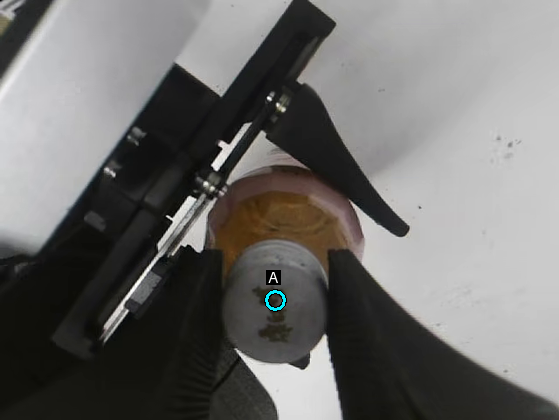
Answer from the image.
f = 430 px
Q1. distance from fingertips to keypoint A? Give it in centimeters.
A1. 1.6

